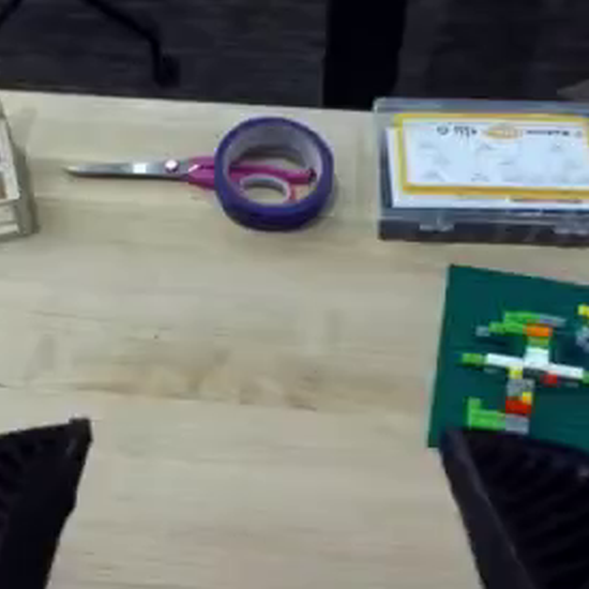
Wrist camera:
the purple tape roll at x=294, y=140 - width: 93 millimetres
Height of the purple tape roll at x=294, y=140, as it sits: 36 millimetres
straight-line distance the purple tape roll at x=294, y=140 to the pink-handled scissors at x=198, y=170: 84 millimetres
